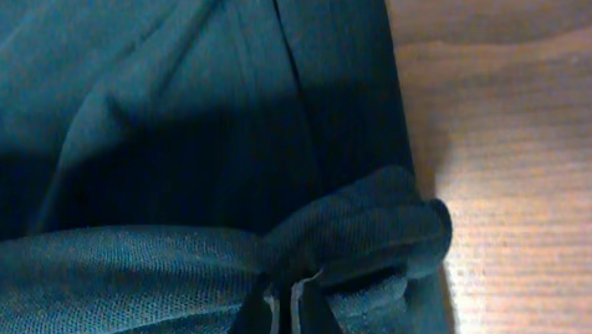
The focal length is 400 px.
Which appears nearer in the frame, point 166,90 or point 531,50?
point 531,50

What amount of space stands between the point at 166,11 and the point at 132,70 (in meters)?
0.026

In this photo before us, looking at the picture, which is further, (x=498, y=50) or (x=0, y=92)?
(x=0, y=92)

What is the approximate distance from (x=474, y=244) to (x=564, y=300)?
3.6cm

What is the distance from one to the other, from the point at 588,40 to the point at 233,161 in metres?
0.128

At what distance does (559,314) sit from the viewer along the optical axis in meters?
0.147

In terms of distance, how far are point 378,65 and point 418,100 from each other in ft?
0.063

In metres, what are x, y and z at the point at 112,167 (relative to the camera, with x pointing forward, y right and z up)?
(0.164, -0.076, 0.000)

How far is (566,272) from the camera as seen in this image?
0.144 meters

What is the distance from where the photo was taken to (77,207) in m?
0.169

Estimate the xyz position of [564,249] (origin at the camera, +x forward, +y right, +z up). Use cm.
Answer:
(14.3, 9.4, -2.9)

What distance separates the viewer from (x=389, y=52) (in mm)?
143

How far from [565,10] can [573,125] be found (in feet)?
0.124

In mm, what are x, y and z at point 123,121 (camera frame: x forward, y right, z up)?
(159, -69, 18)

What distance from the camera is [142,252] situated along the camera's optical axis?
0.128 metres

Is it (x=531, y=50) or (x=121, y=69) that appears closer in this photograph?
(x=531, y=50)

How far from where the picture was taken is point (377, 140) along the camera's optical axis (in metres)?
0.145

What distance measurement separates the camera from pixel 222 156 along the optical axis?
0.157 meters

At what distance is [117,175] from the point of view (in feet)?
0.542

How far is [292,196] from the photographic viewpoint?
0.492 feet
